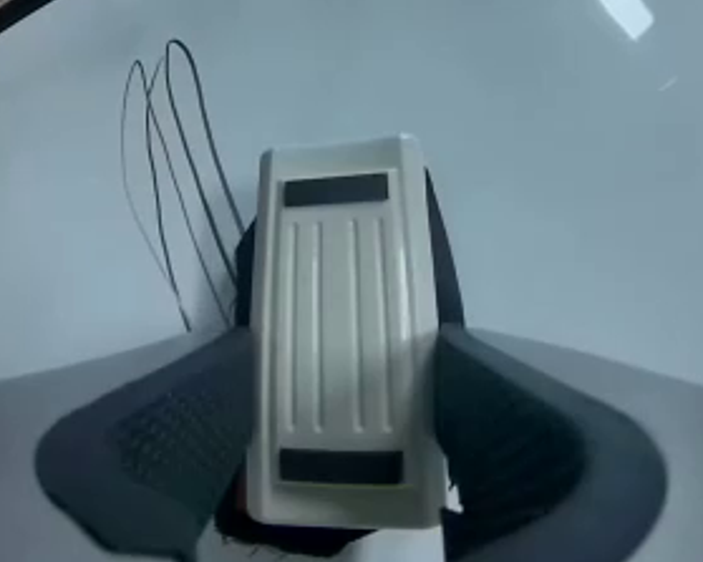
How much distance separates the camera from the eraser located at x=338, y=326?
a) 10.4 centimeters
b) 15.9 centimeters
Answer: a)
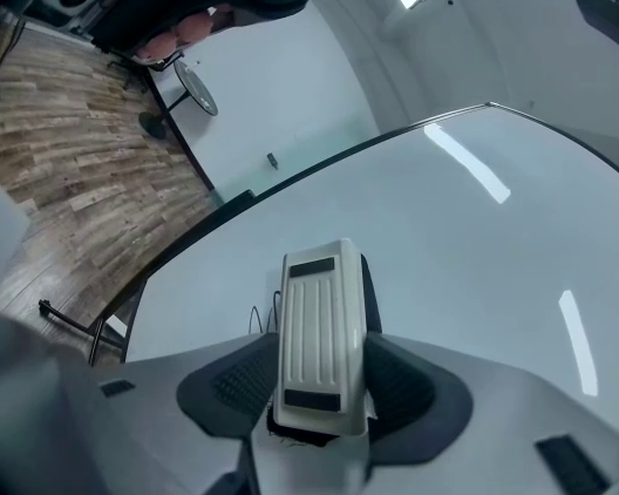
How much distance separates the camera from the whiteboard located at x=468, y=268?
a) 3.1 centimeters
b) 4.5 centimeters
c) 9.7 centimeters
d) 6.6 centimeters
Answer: c)
